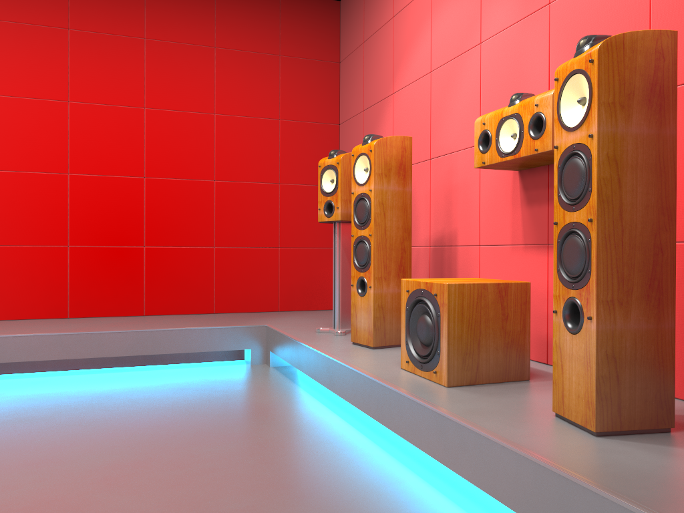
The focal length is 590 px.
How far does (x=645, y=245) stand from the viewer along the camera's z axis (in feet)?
4.98

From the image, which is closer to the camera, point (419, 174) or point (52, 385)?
point (52, 385)

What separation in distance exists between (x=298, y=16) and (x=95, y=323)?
2.78 meters

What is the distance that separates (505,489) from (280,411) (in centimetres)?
141

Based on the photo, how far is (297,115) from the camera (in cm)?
467

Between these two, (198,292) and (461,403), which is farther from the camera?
(198,292)

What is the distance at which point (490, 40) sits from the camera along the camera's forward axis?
2.85 meters

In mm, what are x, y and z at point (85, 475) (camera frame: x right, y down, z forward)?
(-817, 698, 1883)

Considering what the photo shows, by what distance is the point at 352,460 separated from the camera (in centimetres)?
203

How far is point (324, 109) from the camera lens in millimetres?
4750

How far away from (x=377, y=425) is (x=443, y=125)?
1680mm

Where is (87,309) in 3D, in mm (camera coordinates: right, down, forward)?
(-1783, 372, 4144)

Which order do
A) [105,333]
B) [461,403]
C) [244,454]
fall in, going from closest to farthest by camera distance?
1. [461,403]
2. [244,454]
3. [105,333]

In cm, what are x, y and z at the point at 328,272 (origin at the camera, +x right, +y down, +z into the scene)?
(-11, 13, 477)

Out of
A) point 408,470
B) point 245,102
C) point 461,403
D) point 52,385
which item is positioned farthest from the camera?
point 245,102

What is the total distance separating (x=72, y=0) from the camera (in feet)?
13.4

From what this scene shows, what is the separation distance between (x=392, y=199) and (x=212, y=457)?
57.5 inches

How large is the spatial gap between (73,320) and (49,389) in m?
1.01

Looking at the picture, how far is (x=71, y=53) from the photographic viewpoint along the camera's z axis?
4097mm

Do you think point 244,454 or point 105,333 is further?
point 105,333

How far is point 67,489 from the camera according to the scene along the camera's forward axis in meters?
1.77

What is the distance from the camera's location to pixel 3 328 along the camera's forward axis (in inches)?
140

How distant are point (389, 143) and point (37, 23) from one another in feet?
9.09
